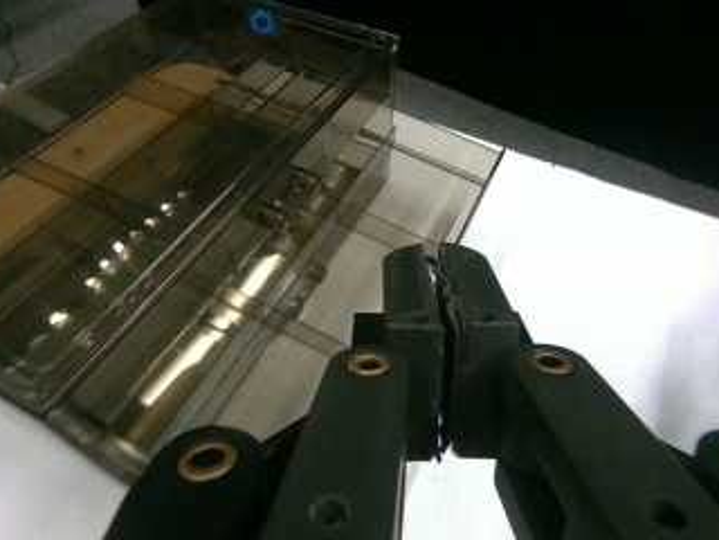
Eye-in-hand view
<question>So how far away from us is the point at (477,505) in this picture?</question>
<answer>21.7 centimeters</answer>
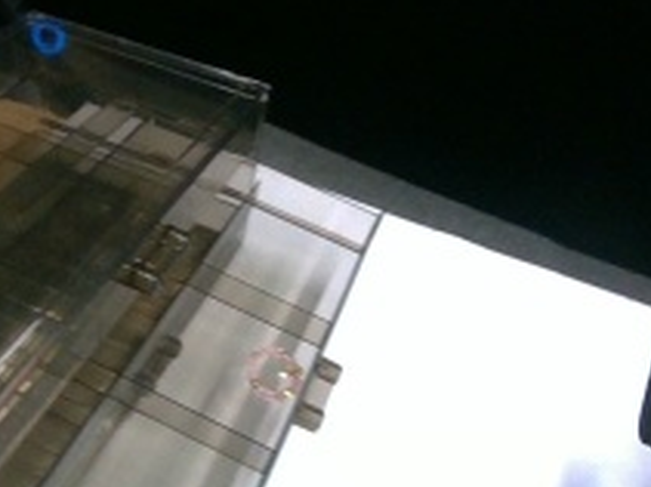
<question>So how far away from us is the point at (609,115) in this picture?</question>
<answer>111.7 centimeters</answer>
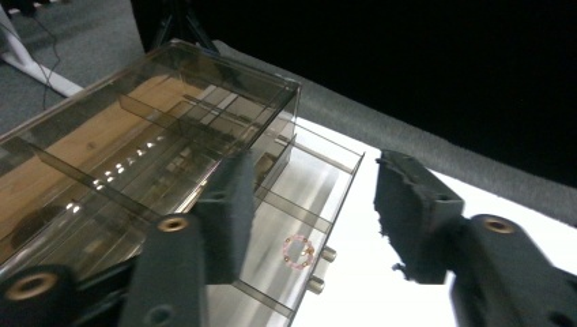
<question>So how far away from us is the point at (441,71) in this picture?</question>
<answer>91.1 centimeters</answer>
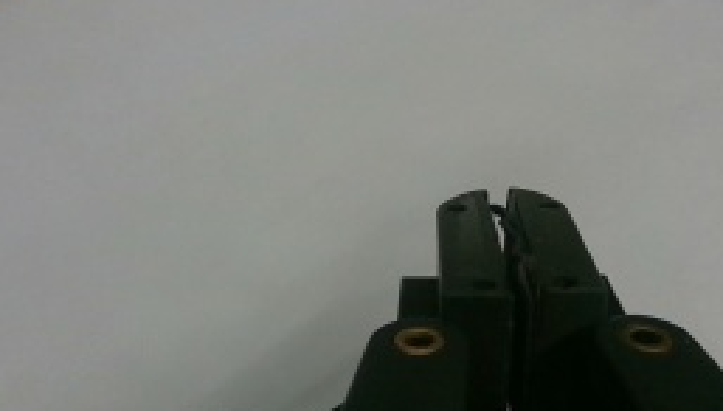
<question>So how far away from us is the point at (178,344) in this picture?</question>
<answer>18.7 centimeters</answer>
